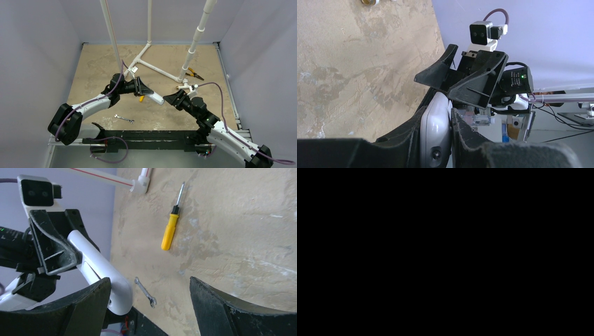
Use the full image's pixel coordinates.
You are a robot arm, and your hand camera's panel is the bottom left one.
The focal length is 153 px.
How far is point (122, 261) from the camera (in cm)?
61.3
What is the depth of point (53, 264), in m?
0.23
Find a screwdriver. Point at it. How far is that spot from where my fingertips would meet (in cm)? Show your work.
Where the fingertips would meet: pixel (149, 280), depth ≈ 14.8 cm
Screwdriver: pixel (169, 234), depth ≈ 32.8 cm
Forward = object depth - fingertip depth = 32.8 - 14.8 = 18.0 cm
Right of the fingertips ≈ 4.1 cm
Down from the fingertips ≈ -6.8 cm
Distance = √(forward² + right² + down²) = √(18.0² + 4.1² + (-6.8)²) = 19.7 cm
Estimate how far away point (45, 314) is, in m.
0.06
